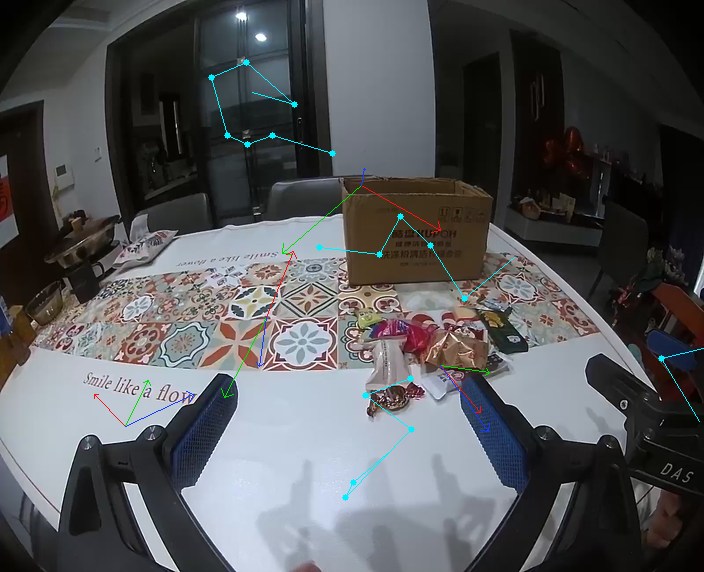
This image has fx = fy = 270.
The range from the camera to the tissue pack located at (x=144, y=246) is 23.1 inches.
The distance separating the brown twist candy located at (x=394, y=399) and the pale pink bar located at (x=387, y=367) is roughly 1.5 inches.
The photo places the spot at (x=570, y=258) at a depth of 84.1 inches.
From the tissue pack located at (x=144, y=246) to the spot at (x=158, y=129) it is 112.1 inches.
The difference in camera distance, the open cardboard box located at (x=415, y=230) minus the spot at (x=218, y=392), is 11.7 inches.
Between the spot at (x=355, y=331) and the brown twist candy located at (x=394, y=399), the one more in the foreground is the brown twist candy located at (x=394, y=399).
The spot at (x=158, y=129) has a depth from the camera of 81.6 inches.
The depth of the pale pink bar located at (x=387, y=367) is 10.8 inches.
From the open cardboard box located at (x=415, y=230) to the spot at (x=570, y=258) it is 112.8 inches.
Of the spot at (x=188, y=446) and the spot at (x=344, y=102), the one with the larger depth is the spot at (x=344, y=102).
